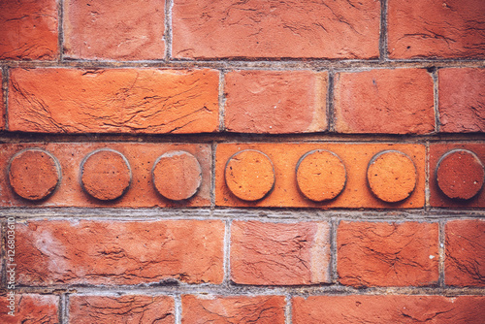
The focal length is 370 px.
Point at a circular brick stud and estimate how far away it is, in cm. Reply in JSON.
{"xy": [320, 176], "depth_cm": 38.5}
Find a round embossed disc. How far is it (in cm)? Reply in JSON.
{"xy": [34, 174], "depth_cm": 38.6}
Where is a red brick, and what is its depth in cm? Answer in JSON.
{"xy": [114, 101], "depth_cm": 38.6}
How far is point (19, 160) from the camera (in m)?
0.387
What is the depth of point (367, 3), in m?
0.387
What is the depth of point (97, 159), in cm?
38.7
